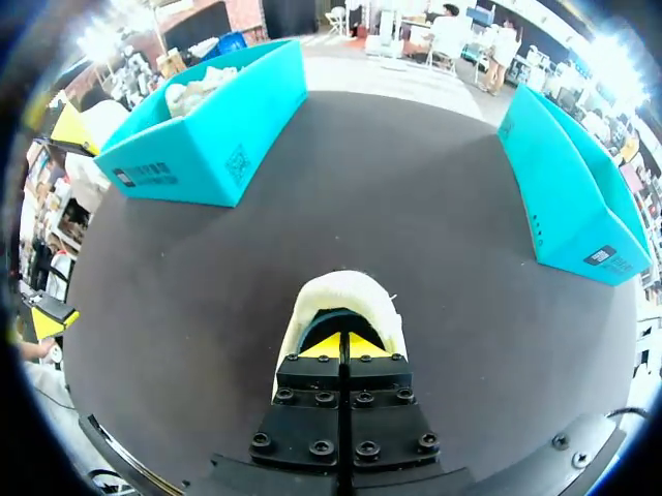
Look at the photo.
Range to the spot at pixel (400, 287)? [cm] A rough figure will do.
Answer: 21cm
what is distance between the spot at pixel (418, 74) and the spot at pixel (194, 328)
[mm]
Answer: 3379mm
